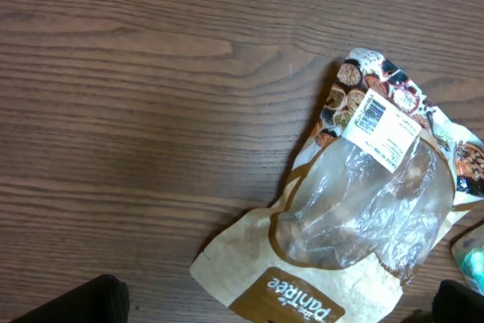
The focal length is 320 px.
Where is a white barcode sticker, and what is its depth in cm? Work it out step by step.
Location: (381, 129)
Opposite edges: (356, 111), (407, 149)
Span in pixels = sqrt((407 - 356)^2 + (149 - 111)^2) = 64 px
Actual span ≈ 4.5 cm
Distance from the camera = focal length * actual span / span in pixels = 320 * 4.5 / 64 = 22.5 cm
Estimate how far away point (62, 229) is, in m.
0.250
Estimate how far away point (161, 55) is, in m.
0.247
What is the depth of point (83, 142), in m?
0.246
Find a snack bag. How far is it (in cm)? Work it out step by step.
Location: (308, 266)
Opposite edges: (251, 320), (438, 107)
Span in pixels = sqrt((438 - 251)^2 + (320 - 107)^2) = 283 px
Actual span ≈ 21.3 cm
Distance from the camera = focal length * actual span / span in pixels = 320 * 21.3 / 283 = 24.1 cm
